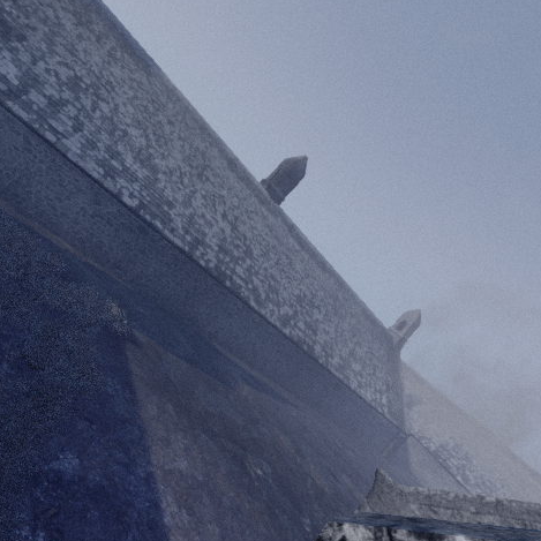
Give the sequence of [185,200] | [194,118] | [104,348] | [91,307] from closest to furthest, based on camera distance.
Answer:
[104,348] → [91,307] → [185,200] → [194,118]

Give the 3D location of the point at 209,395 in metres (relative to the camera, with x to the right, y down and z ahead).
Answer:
(-2.30, 4.62, 14.52)

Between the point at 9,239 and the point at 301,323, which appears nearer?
the point at 9,239

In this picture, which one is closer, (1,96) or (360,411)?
(1,96)

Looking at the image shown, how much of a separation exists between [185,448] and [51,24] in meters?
17.2

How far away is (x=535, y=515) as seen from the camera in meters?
7.20

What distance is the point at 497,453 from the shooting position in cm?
4252

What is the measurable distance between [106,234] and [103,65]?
8075 mm

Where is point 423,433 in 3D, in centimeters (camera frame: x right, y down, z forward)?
(1740, 1811, 4374)

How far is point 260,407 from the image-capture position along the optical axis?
18190mm

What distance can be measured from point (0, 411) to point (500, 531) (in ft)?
22.7

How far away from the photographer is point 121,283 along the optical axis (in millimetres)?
16992

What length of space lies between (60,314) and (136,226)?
266 inches

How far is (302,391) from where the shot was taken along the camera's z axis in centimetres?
2660

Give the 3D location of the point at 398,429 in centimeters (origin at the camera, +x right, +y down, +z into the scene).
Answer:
(1163, 1418, 3498)

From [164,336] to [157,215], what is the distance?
5542 millimetres

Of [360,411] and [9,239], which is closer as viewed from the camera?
[9,239]

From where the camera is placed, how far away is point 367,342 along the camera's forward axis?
111ft

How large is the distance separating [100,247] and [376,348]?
26.9 metres

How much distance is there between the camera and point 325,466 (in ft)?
61.7

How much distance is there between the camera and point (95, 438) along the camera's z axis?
790cm

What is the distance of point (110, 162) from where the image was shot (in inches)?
615

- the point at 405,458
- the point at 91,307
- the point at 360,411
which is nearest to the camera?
the point at 91,307
